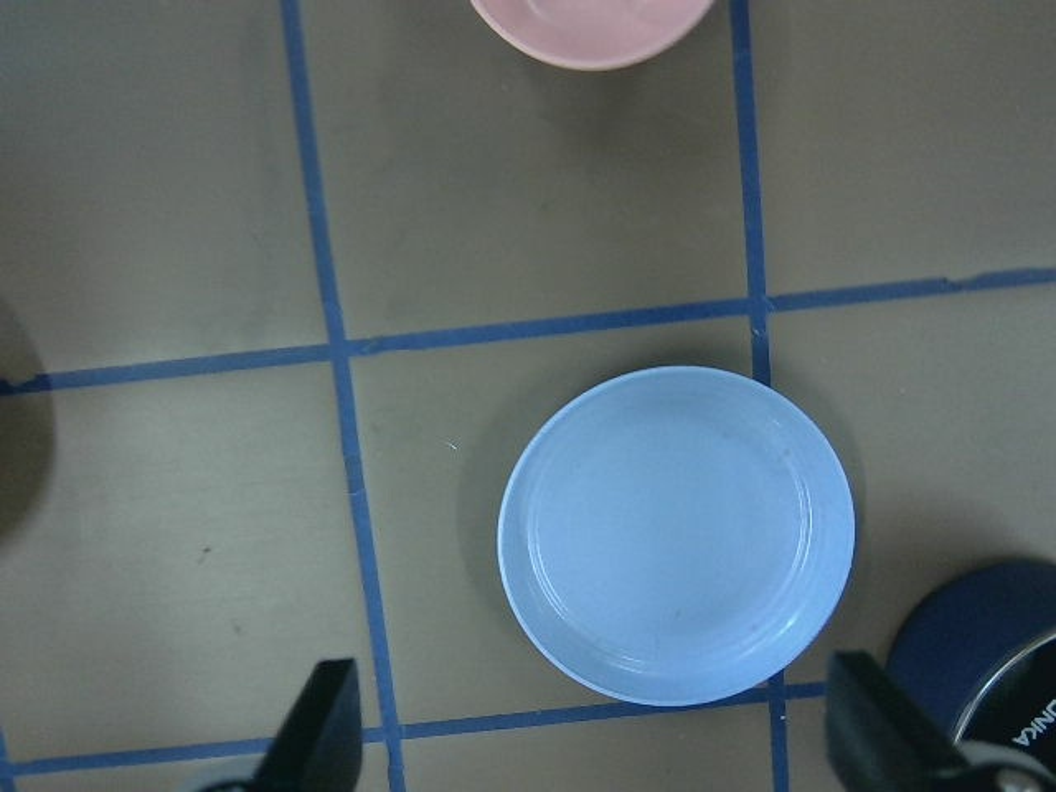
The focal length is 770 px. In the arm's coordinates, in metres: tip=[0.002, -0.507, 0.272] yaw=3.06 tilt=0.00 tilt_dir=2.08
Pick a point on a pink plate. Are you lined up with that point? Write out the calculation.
Pink plate: at (573, 33)
Where the gripper would land: (554, 444)
Error right in the image ≈ 0.013 m
Error up in the image ≈ 0.218 m
Image right, in the arm's axes = (cos(yaw), sin(yaw)) = (cos(3.06), sin(3.06)) = (-0.997, 0.082)
Image up, in the arm's axes = (-sin(yaw), cos(yaw)) = (-0.082, -0.997)
Move = error right × image right + error up × image up = 0.013 × (-0.997, 0.082) + 0.218 × (-0.082, -0.997) = (-0.031, -0.216) m
Goal = tip + move = (0.002, -0.507) + (-0.031, -0.216) = (-0.029, -0.723) m
Distance to move = √((-0.031)² + (-0.216)²) = 0.218 m
Lined up (within 0.02 m)? 0.218 ≥ 0.02, so no
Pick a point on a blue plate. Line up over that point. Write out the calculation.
Blue plate: at (677, 520)
Where the gripper would land: (554, 444)
Error right in the image ≈ 0.071 m
Error up in the image ≈ -0.048 m
Image right, in the arm's axes = (cos(yaw), sin(yaw)) = (cos(3.06), sin(3.06)) = (-0.997, 0.082)
Image up, in the arm's axes = (-sin(yaw), cos(yaw)) = (-0.082, -0.997)
Move = error right × image right + error up × image up = 0.071 × (-0.997, 0.082) + (-0.048) × (-0.082, -0.997) = (-0.067, 0.054) m
Goal = tip + move = (0.002, -0.507) + (-0.067, 0.054) = (-0.065, -0.453) m
Distance to move = √((-0.067)² + 0.054²) = 0.086 m
Lined up to begin with (within 0.02 m)? 0.086 ≥ 0.02, so no
